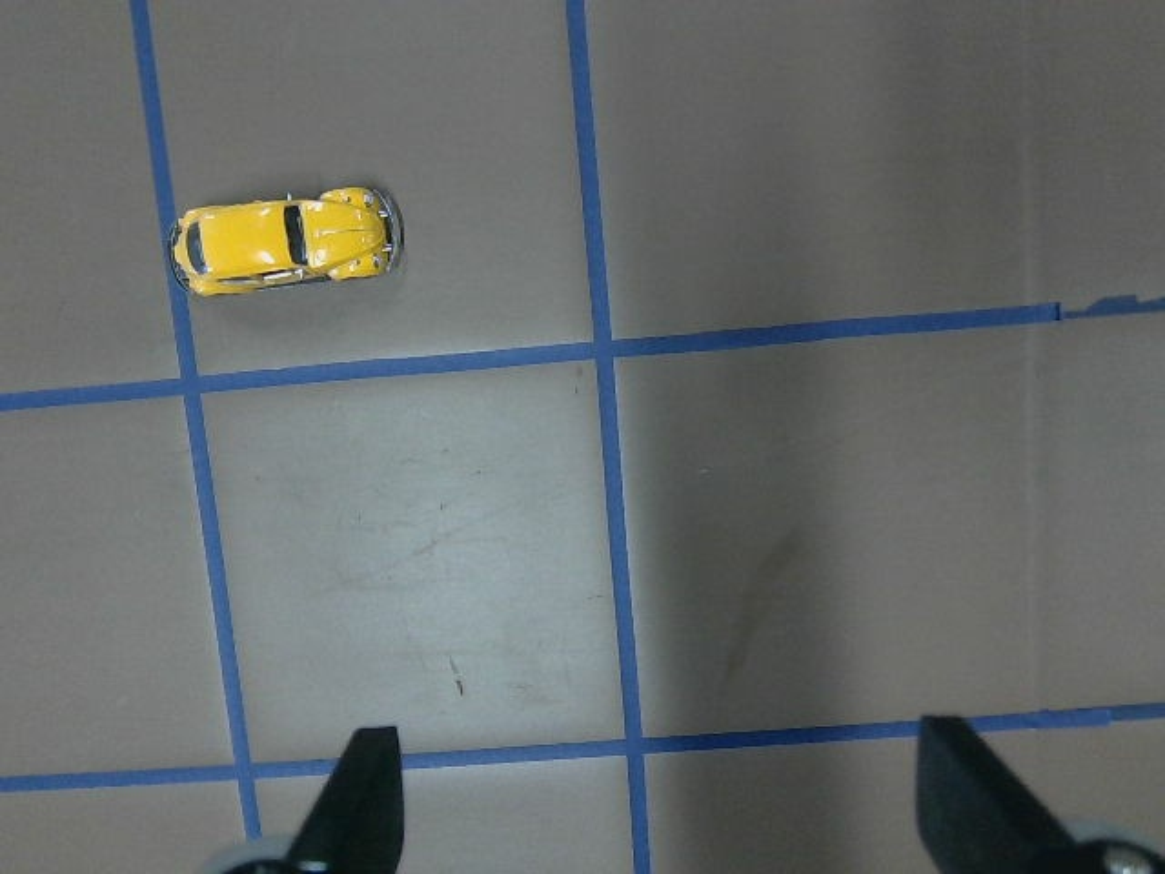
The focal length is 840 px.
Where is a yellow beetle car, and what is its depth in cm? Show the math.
Pixel: (346, 235)
Opposite edges: (170, 256), (402, 226)
Span in pixels = sqrt((402 - 170)^2 + (256 - 226)^2) = 234 px
True span ≈ 12.4 cm
Depth = focal length * true span / span in pixels = 840 * 12.4 / 234 = 44.5 cm
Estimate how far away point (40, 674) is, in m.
0.52
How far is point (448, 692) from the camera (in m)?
0.51
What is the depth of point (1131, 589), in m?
0.49
